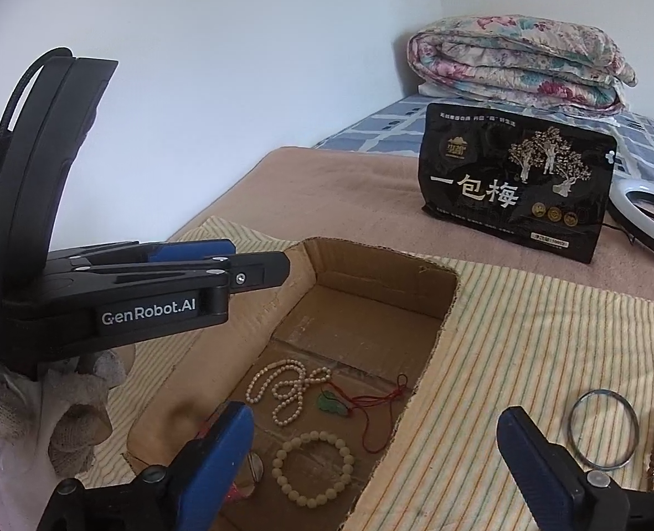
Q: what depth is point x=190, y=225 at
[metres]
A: 0.579 m
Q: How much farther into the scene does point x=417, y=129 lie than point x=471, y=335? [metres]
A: 0.500 m
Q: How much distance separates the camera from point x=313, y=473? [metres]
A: 0.212 m
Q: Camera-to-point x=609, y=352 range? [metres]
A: 0.218 m
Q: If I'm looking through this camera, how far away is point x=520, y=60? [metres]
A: 0.802 m
